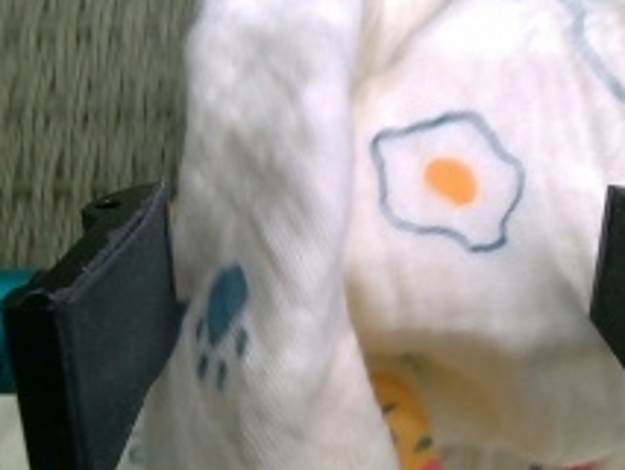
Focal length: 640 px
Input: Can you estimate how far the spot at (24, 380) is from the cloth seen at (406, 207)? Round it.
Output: 4 inches
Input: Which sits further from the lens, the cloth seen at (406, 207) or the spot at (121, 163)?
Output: the spot at (121, 163)
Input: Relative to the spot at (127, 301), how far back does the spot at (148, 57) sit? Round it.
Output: 4 inches
